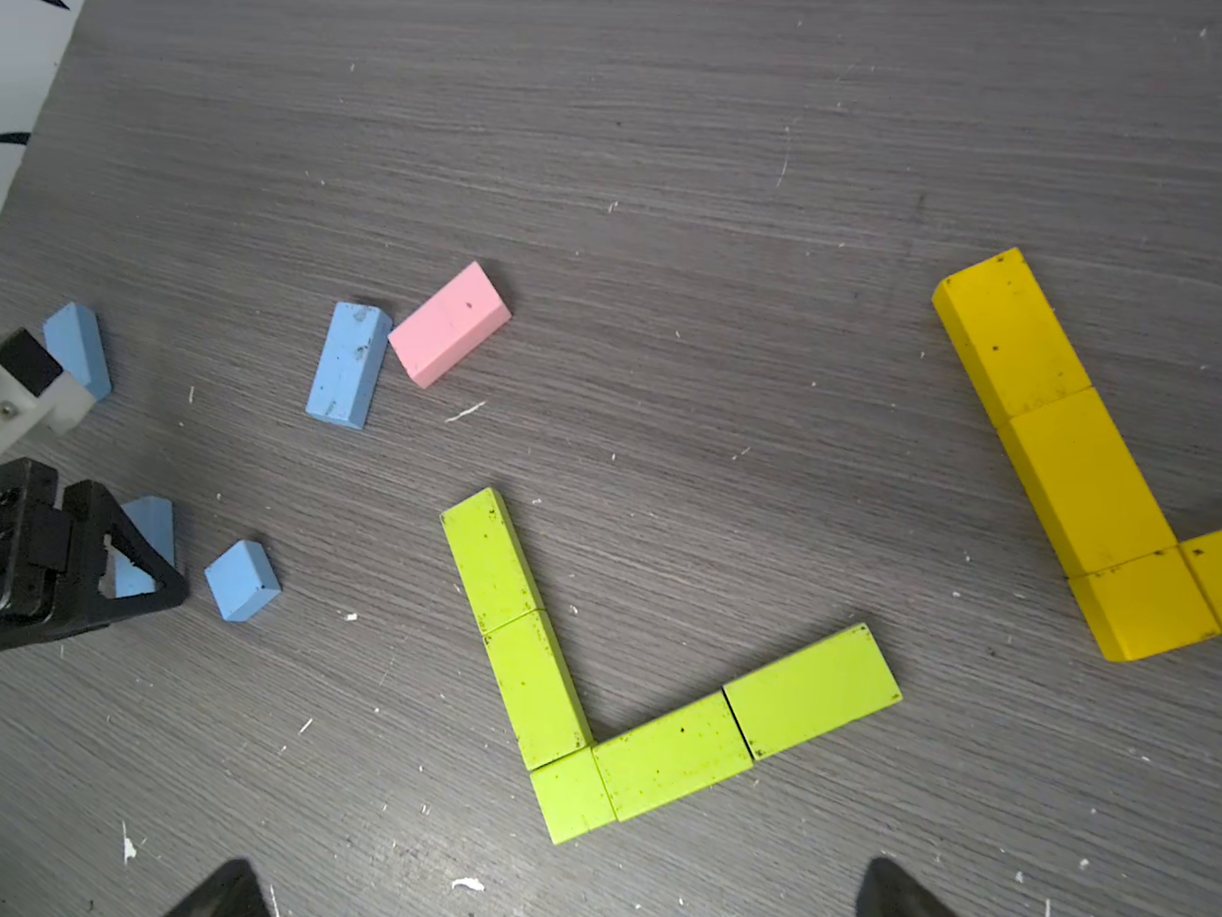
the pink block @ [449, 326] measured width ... 34 millimeters
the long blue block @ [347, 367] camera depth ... 330 millimeters
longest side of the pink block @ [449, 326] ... 61 millimeters
